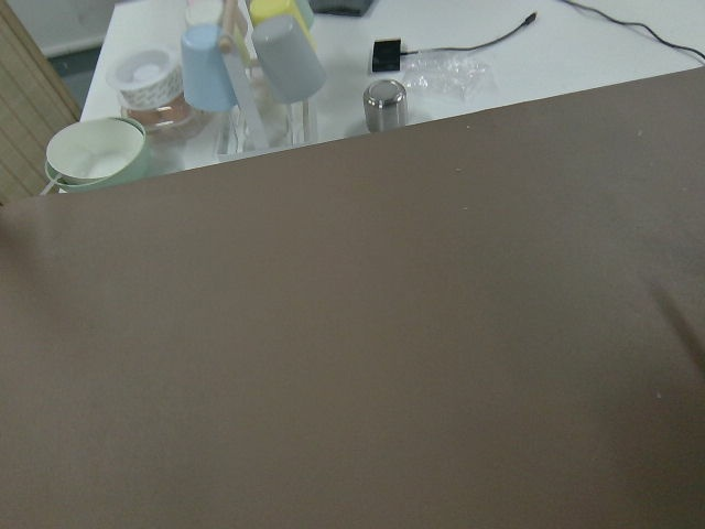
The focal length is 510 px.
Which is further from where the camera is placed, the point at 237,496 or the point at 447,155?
the point at 447,155

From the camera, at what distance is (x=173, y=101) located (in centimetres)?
64.8

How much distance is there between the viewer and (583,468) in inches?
12.22

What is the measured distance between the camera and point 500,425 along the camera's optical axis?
332 mm

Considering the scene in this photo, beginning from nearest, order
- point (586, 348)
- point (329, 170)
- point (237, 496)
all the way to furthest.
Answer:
1. point (237, 496)
2. point (586, 348)
3. point (329, 170)

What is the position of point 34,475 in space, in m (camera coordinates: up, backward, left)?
(-0.137, -0.335, 0.209)

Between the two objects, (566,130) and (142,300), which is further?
(566,130)

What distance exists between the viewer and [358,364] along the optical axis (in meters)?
0.362

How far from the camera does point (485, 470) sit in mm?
318

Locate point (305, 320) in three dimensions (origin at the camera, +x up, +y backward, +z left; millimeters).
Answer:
(-39, -379, 35)

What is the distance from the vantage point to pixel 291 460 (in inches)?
13.12

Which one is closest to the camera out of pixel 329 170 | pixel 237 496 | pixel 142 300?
pixel 237 496

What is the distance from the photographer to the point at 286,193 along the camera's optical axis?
0.411 metres

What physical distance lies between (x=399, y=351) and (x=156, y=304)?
181 millimetres

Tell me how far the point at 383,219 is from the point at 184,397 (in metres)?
0.199

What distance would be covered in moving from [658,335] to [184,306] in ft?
1.100

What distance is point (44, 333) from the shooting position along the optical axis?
1.207 feet

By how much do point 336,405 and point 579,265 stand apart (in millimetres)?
210

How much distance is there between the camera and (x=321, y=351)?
36.8 centimetres

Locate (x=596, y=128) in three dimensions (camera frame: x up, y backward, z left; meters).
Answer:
(0.121, -0.444, -0.211)

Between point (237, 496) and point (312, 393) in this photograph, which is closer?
point (237, 496)

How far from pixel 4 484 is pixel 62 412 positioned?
2.11 inches

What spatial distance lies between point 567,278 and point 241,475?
0.884 ft
